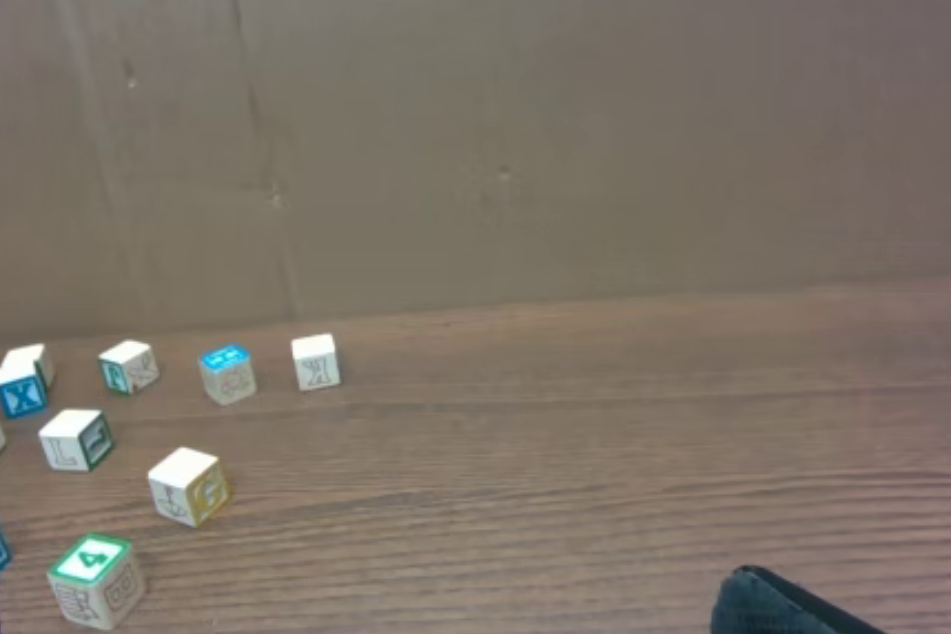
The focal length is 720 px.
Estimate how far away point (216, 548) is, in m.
0.387
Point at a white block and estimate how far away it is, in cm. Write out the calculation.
Location: (189, 484)
Edges: (166, 460), (211, 512)
Apparent size = sqrt((211 - 166)**2 + (512 - 460)**2) = 69 px
Actual size ~ 3.9 cm
Depth = focal length * actual size / apparent size = 720 * 3.9 / 69 = 40.7 cm
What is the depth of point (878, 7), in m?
0.503
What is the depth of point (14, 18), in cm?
57.4
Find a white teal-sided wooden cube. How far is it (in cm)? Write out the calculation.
Location: (96, 575)
Edges: (64, 616), (132, 549)
Apparent size = sqrt((132 - 64)**2 + (616 - 549)**2) = 95 px
Actual size ~ 4.6 cm
Depth = focal length * actual size / apparent size = 720 * 4.6 / 95 = 34.9 cm
